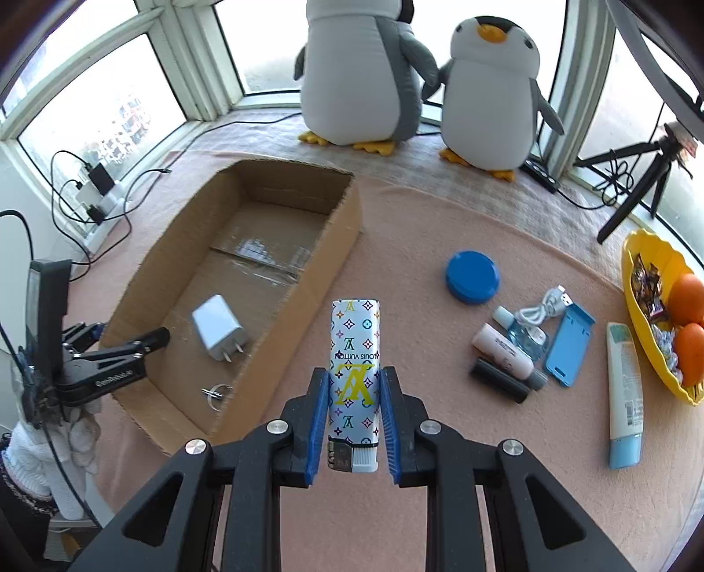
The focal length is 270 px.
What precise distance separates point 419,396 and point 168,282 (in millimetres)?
266

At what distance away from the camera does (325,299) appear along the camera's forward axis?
235mm

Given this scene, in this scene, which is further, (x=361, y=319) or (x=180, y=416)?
(x=180, y=416)

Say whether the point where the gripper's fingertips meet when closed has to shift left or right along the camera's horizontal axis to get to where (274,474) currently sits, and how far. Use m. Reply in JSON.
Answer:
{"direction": "left", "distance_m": 0.023}

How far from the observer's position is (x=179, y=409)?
200 mm

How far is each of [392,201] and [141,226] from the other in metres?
0.400

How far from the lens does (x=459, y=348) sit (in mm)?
203

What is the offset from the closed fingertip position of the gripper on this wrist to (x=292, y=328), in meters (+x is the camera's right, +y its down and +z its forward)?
(-0.044, -0.020, 0.059)

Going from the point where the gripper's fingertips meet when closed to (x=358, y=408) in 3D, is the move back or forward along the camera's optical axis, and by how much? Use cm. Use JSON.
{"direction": "back", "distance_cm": 2.2}

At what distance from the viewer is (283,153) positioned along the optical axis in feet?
1.162

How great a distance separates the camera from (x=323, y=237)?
181 mm

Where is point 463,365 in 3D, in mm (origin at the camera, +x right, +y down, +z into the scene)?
(87, 47, 197)

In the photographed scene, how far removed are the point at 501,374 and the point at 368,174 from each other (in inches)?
10.41

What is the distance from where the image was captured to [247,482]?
54 millimetres

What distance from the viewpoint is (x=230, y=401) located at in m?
0.141

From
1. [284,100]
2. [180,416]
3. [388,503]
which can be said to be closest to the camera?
[388,503]

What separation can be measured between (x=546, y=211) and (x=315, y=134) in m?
0.340

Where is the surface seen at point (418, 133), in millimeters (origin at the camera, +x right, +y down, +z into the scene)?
(98, -257, 341)

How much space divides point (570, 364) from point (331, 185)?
0.271m

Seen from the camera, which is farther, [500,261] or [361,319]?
[500,261]

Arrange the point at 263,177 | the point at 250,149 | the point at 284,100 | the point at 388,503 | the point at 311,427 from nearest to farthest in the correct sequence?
1. the point at 311,427
2. the point at 388,503
3. the point at 263,177
4. the point at 250,149
5. the point at 284,100

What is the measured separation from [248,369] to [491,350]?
0.169 meters

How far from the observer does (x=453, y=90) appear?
0.733 ft

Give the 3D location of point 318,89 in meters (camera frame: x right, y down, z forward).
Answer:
(-0.045, -0.282, 0.271)

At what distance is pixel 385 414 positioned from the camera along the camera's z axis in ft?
0.306

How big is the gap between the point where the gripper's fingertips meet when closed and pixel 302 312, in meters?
0.082

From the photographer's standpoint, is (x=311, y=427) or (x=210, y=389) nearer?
(x=311, y=427)
